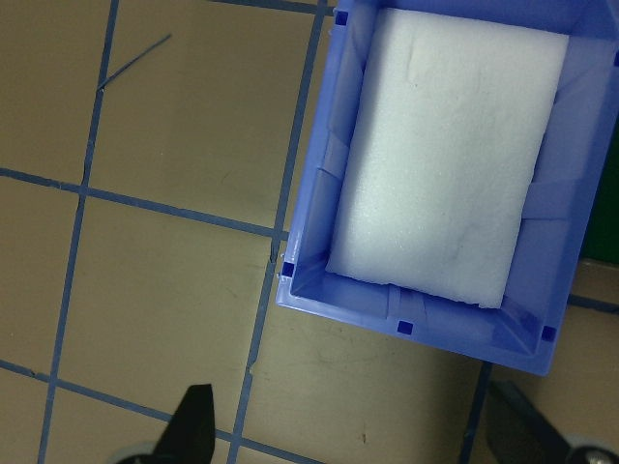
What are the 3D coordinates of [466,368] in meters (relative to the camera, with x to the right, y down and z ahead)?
(0.158, 0.138, 0.458)

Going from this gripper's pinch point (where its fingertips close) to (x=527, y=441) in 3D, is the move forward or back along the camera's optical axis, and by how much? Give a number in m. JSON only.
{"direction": "back", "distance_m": 0.043}

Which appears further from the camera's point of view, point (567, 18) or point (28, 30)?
point (28, 30)

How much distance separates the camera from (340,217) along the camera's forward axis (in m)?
0.442

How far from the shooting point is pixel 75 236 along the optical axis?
1.755ft

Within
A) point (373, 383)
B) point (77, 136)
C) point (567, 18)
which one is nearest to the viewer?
point (567, 18)

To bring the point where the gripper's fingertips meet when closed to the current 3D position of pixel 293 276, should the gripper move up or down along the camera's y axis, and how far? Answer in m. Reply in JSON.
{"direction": "up", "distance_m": 0.024}

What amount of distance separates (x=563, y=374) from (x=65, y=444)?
0.577 m

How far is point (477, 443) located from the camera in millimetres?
459

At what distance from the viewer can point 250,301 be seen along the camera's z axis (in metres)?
0.498

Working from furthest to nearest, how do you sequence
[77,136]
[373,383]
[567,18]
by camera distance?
[77,136], [373,383], [567,18]

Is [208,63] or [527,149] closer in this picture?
[527,149]

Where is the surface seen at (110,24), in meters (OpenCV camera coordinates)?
(-0.231, -0.240, 0.513)

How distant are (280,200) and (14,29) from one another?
1.283ft

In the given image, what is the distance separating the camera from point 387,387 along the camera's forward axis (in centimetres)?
47.4

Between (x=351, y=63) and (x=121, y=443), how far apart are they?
50.1 cm

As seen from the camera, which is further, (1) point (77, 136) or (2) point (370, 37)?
(1) point (77, 136)

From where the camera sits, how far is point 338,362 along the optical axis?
0.482 m

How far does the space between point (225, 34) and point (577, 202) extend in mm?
385

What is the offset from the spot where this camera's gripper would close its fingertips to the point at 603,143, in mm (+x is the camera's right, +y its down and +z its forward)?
(182, -118, 138)

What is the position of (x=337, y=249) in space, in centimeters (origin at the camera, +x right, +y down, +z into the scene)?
(2.5, 1.6, 44.3)

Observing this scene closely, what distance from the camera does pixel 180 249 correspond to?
0.511 metres

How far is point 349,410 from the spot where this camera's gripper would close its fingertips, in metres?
0.350

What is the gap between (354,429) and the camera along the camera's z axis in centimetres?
48.3

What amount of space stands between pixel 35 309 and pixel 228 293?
25.3cm

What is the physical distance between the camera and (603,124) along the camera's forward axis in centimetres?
29.9

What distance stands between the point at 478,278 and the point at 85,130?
1.524 feet
